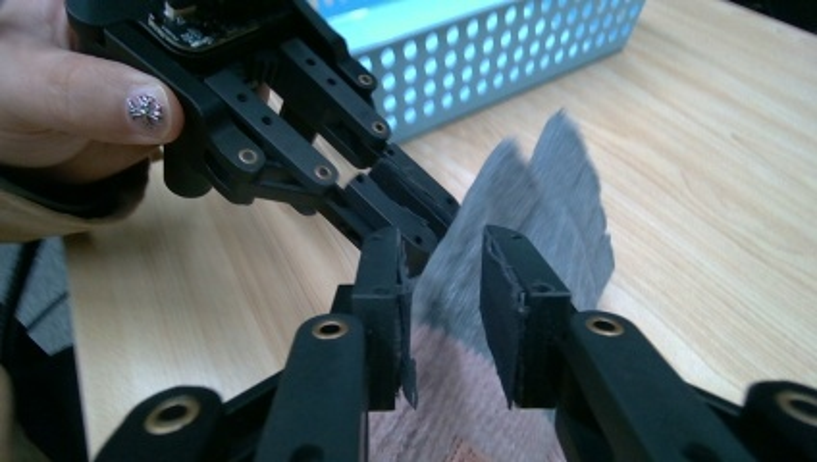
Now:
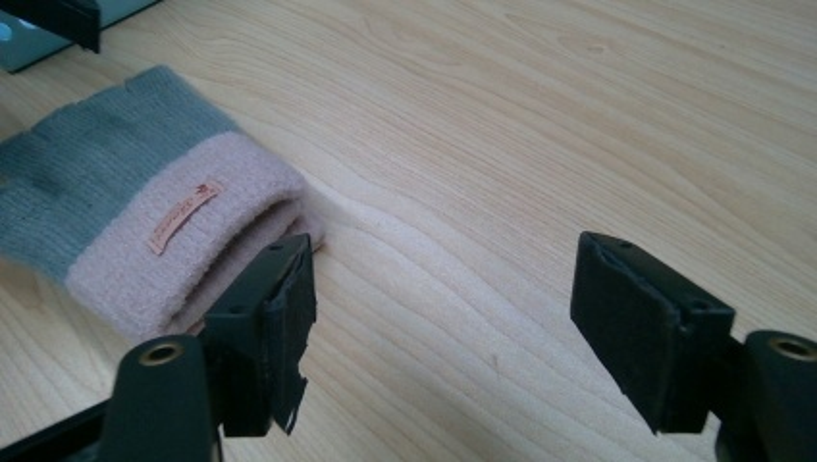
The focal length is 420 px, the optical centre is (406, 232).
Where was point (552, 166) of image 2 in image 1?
out of view
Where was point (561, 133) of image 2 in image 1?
out of view
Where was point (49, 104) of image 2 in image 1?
hidden
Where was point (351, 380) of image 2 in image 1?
out of view
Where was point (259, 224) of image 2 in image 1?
hidden
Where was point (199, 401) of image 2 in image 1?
on the gripper
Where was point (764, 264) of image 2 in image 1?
out of view
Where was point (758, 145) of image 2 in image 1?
out of view
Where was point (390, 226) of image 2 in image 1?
hidden
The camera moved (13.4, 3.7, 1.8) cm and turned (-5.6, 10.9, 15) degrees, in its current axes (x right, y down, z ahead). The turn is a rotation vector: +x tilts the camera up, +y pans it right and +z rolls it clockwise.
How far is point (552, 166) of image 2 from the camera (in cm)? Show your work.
Same point in image 1: out of view, so can't triangulate
Estimated depth ~ 20.7 cm
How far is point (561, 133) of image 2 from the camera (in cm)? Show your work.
Same point in image 1: out of view, so can't triangulate
Estimated depth ~ 21.8 cm
